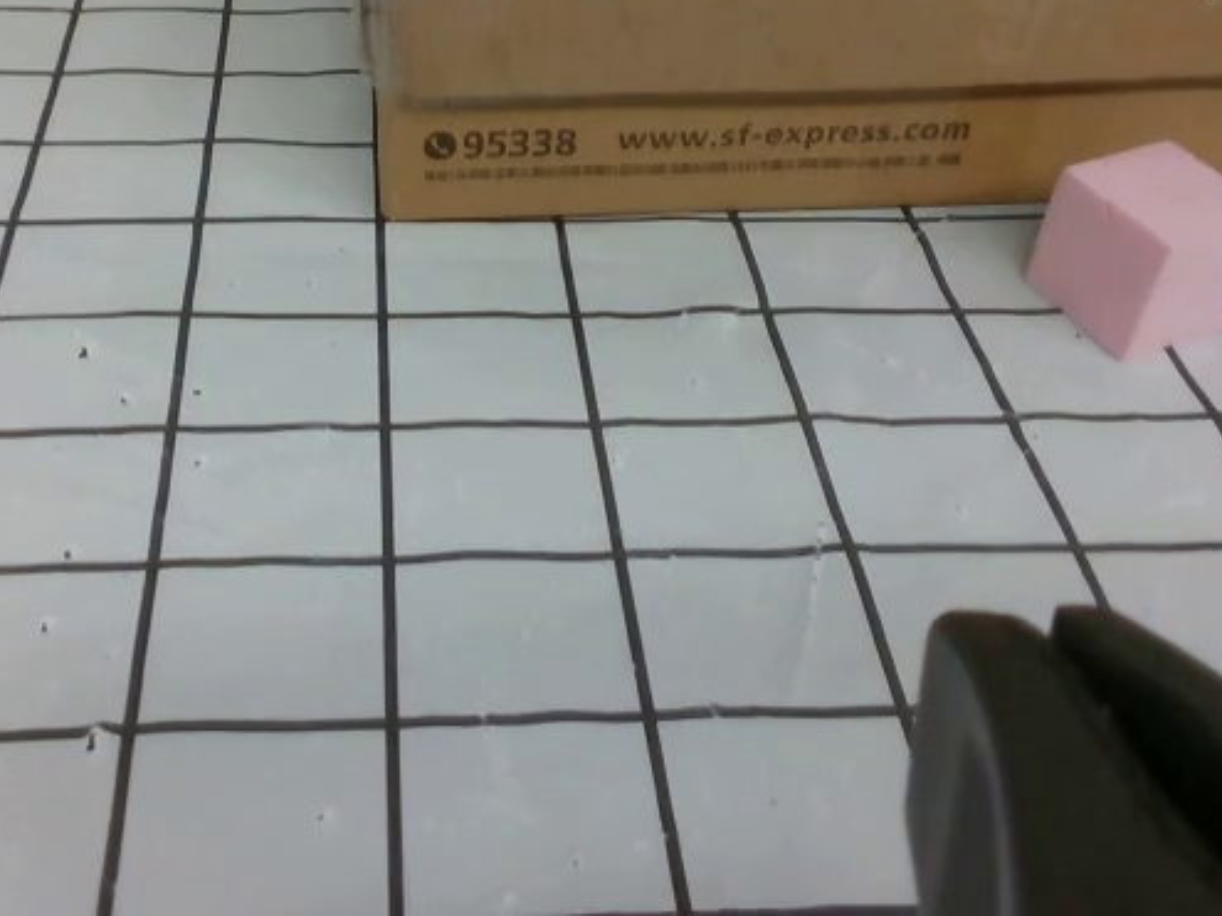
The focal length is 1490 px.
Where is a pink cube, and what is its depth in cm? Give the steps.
Location: (1144, 243)
Edges: (1106, 350), (1183, 150)
Size in pixels = √((1183 − 1106)² + (350 − 150)²) = 214 px
Real size ≈ 5.3 cm
Distance = focal length × real size / size in pixels = 1490 × 5.3 / 214 = 36.9 cm
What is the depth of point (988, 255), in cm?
39.5
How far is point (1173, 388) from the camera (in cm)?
35.7
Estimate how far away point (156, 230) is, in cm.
39.3
